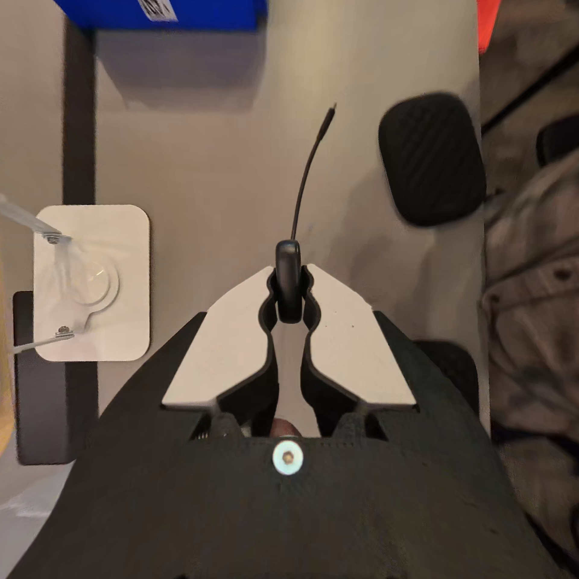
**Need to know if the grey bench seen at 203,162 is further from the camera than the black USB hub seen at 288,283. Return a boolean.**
true

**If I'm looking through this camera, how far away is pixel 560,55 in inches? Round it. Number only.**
43

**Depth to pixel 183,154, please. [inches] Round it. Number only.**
14

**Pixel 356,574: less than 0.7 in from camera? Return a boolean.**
false

